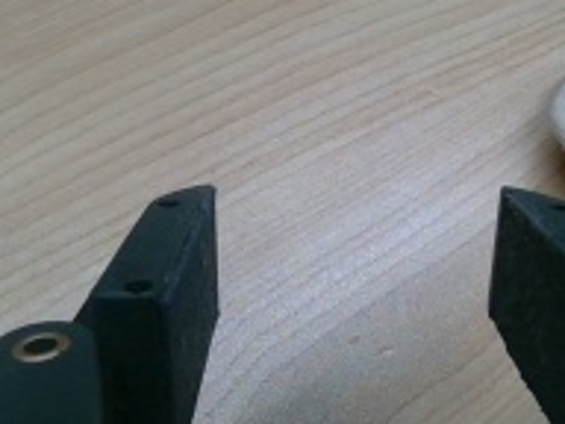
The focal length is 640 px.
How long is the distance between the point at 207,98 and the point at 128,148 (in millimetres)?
28

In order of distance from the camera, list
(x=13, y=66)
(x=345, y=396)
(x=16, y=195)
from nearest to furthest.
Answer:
(x=345, y=396) < (x=16, y=195) < (x=13, y=66)

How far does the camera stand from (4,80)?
0.599 ft

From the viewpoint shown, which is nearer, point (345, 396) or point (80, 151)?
point (345, 396)

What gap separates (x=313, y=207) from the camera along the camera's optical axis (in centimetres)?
16.0

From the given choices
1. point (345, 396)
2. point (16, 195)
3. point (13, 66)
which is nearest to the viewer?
point (345, 396)

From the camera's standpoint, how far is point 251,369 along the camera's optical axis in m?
0.13

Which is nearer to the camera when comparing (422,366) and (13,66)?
(422,366)

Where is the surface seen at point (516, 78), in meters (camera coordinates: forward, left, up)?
(0.192, -0.071, 0.041)

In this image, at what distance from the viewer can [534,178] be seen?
0.17 m

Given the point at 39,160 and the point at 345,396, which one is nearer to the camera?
the point at 345,396

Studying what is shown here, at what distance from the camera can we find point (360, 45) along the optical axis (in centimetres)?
19.9

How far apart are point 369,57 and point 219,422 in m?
0.12

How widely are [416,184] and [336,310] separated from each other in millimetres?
43

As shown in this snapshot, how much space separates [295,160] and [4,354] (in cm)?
11.1

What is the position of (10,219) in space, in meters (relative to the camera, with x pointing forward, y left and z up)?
(0.154, 0.065, -0.002)

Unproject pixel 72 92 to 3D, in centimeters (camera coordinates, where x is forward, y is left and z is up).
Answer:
(18.1, 5.9, 3.4)

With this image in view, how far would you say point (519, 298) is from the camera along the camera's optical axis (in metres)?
0.09

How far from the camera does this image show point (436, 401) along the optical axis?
13.1 centimetres

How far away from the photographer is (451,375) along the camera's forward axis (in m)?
0.13

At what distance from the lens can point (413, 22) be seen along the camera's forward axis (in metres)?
0.21

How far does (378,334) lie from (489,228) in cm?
4.2

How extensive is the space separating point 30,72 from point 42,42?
0.044ft
